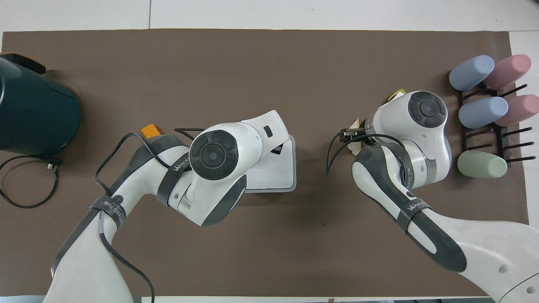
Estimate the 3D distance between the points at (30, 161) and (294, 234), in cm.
80.4
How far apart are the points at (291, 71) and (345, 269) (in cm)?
60.4
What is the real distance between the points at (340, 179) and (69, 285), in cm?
68.2
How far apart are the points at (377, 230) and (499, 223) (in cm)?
45.6
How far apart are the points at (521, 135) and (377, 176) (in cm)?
65.8
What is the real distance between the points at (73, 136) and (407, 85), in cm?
100.7
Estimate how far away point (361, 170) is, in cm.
53.5
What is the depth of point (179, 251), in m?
0.823
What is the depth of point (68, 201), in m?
0.841
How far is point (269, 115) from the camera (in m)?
0.527
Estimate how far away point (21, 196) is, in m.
0.844
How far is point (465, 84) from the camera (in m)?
0.826
